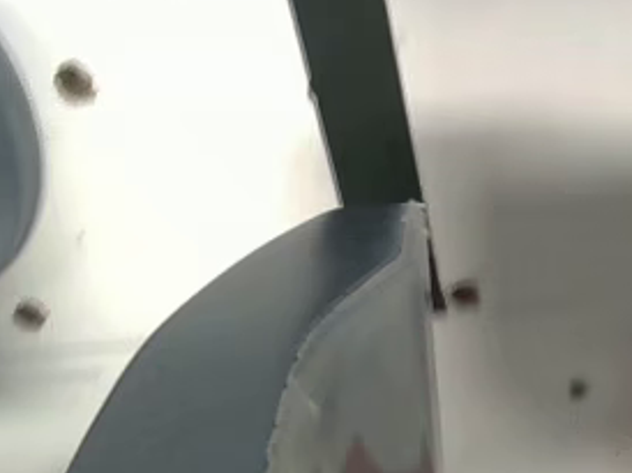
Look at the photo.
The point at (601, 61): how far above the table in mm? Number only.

0

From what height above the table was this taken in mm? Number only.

187

